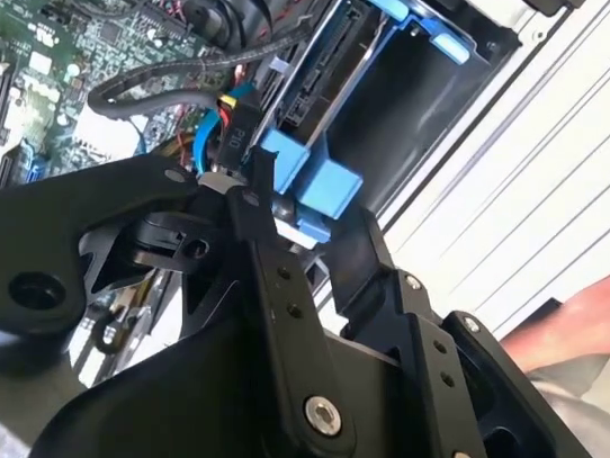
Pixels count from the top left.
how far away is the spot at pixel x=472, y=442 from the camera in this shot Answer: Roughly 7.7 cm from the viewpoint.
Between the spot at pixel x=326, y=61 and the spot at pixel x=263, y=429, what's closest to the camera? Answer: Looks like the spot at pixel x=263, y=429.
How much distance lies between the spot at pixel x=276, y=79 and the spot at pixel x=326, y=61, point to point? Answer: Looks like 4.2 cm.
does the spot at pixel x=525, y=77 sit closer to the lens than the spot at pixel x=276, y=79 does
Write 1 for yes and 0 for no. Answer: 0
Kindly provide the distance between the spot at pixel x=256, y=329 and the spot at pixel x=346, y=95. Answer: About 14.5 cm apart.
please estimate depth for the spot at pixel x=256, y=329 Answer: I'd say 8.0 cm.
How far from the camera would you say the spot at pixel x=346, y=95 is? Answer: Its depth is about 19.9 cm.
